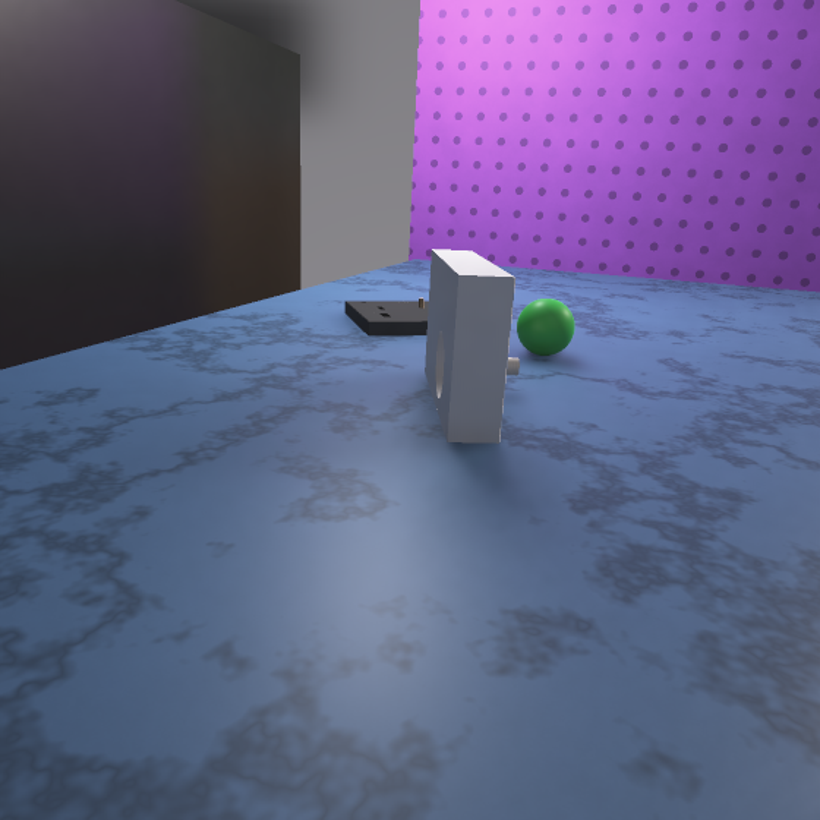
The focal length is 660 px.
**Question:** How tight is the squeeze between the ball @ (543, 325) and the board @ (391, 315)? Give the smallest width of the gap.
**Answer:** around 59 mm

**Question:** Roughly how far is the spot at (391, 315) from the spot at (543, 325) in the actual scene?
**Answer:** around 143 mm

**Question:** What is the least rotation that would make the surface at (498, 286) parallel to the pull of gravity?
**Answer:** around 0°

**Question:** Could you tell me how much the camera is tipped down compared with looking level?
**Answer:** around 18°

